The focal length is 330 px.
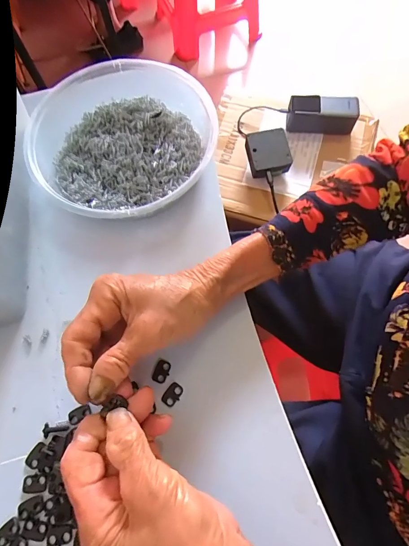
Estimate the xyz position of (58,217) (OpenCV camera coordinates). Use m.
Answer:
(-0.147, -0.056, 0.336)

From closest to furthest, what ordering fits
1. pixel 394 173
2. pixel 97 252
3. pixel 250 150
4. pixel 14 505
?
pixel 14 505
pixel 394 173
pixel 97 252
pixel 250 150

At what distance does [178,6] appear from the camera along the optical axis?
4.401ft

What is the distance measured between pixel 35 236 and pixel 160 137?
162mm

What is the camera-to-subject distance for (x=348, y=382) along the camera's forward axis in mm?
383

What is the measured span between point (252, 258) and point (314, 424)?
268 mm

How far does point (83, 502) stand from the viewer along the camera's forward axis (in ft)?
0.61

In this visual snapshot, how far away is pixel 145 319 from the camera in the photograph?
0.23 metres

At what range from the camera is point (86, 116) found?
1.215 ft

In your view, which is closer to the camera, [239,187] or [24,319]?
[24,319]

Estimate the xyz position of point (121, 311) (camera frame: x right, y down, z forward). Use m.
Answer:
(-0.060, 0.028, 0.240)

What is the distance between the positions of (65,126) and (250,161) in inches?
14.63

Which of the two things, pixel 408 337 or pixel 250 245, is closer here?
pixel 250 245

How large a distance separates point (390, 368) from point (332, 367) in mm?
148

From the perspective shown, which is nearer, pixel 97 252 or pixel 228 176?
pixel 97 252

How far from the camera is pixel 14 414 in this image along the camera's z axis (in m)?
0.28

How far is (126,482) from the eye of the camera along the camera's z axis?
0.18 metres

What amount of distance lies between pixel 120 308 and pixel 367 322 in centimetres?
30.1

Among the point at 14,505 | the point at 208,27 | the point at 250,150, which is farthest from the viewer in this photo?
the point at 208,27

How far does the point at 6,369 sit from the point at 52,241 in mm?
124

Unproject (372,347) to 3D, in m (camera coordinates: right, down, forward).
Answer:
(0.197, 0.087, 0.393)

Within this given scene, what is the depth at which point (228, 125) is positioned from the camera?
705 mm

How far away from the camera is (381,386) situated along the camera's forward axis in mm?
335
